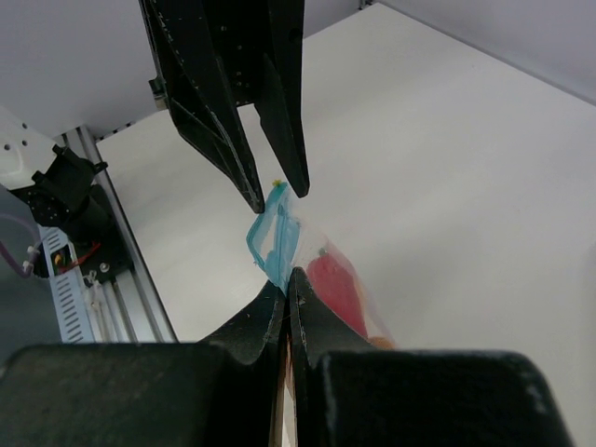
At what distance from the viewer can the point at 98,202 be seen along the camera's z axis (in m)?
0.593

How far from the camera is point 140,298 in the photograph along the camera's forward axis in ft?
1.606

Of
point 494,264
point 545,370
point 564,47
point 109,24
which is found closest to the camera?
point 545,370

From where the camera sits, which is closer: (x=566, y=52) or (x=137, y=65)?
(x=566, y=52)

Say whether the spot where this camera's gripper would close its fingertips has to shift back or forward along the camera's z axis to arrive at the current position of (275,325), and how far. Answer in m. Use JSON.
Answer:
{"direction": "back", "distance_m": 0.060}

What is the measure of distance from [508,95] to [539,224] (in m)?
0.264

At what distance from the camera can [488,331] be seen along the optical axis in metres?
0.397

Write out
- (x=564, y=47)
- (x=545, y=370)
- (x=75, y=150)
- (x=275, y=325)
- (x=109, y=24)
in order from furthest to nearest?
1. (x=75, y=150)
2. (x=109, y=24)
3. (x=564, y=47)
4. (x=545, y=370)
5. (x=275, y=325)

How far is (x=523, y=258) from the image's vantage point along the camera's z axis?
17.23 inches

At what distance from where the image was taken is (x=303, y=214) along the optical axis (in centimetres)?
52.8

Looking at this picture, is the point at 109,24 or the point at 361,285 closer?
the point at 361,285

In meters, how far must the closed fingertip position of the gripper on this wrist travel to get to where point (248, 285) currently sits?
0.338

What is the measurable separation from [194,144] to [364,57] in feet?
2.037

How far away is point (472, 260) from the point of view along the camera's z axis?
1.464 ft

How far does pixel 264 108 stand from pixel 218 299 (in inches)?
12.50

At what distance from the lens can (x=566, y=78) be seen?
0.598 meters

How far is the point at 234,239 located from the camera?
522mm

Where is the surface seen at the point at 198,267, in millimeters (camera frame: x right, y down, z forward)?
(-137, 57, 505)

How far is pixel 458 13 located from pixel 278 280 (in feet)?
2.613

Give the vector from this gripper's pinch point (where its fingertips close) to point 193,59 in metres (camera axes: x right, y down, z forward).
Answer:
(-0.043, -0.094, 0.011)

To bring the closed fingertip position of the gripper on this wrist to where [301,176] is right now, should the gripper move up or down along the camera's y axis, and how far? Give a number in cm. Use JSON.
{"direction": "up", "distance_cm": 4.8}

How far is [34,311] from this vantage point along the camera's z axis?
1.653 ft

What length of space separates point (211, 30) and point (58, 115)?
2.271ft

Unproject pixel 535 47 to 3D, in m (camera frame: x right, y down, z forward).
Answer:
(0.406, -0.306, 0.617)

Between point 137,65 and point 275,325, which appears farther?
point 137,65

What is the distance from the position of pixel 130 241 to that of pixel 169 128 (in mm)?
255

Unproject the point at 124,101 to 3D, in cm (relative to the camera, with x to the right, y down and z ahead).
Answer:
(-36.4, -26.3, 75.8)
